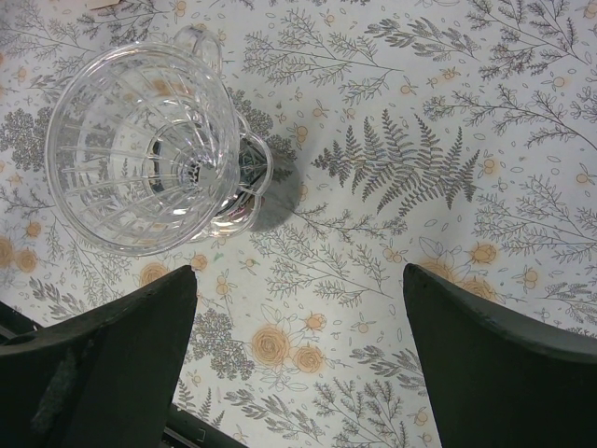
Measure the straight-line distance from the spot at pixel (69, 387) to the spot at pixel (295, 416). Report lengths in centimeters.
About 34.5cm
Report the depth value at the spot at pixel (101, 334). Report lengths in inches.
About 3.1in
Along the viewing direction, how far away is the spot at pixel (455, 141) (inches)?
About 13.6in
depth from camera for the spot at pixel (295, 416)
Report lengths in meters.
About 0.371m
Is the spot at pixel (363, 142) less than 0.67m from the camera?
Yes
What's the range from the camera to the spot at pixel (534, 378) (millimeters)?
About 65mm
